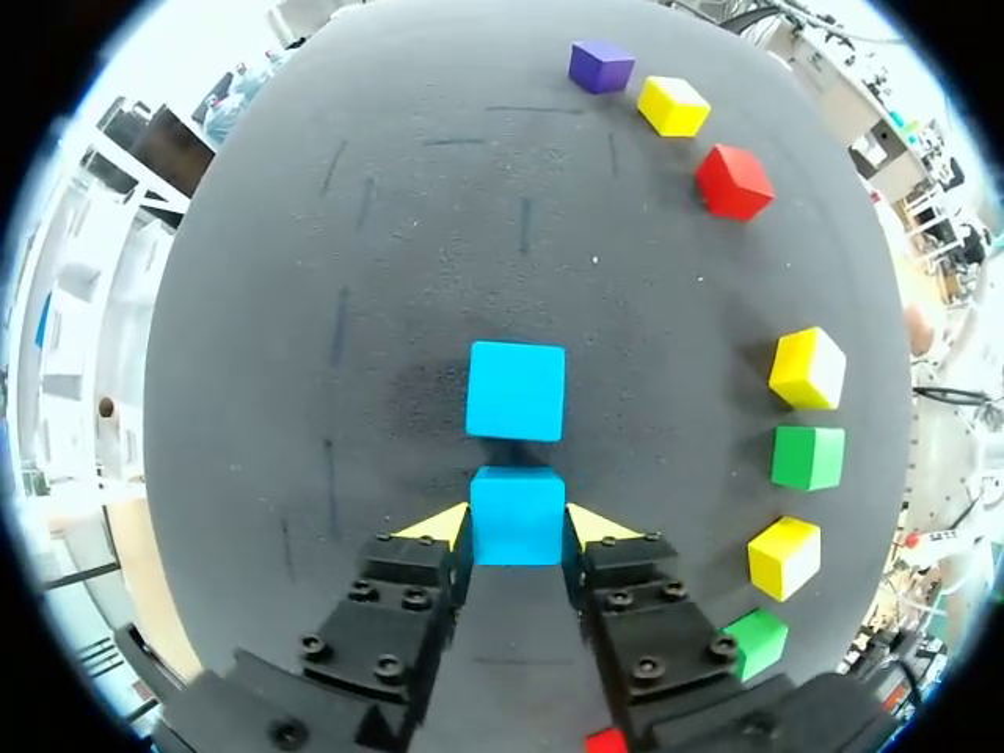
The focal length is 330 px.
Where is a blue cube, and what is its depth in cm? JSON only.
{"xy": [518, 380], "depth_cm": 10.3}
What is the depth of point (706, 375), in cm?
13.3
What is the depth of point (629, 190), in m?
0.142
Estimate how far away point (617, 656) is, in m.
0.041
